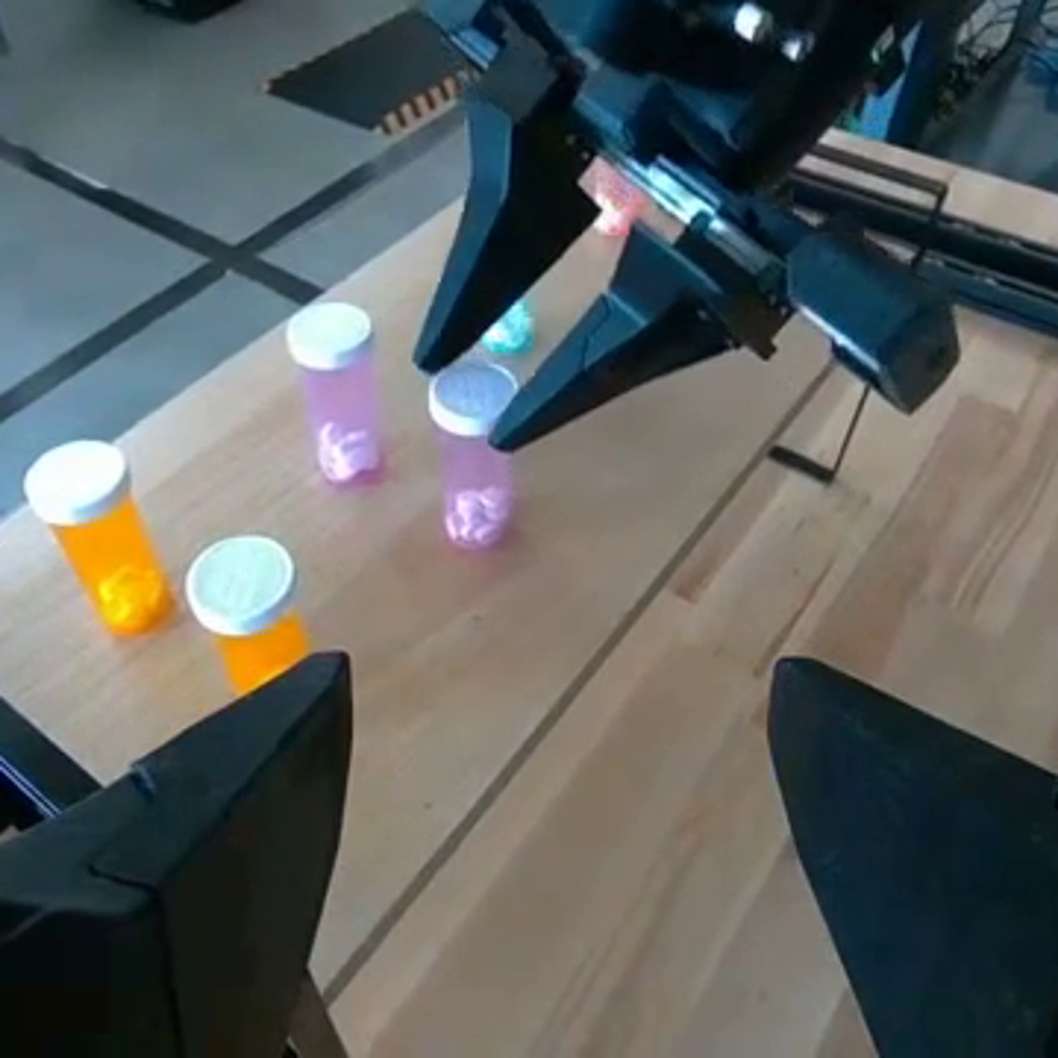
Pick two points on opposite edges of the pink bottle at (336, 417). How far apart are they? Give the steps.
Actual size: about 6.4 cm
Opposite edges: (326, 303), (343, 484)
Size in pixels = sqrt((343 - 326)^2 + (484 - 303)^2) = 182 px
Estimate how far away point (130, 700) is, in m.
0.280
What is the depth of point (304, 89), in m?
2.757
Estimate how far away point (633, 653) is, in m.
0.464
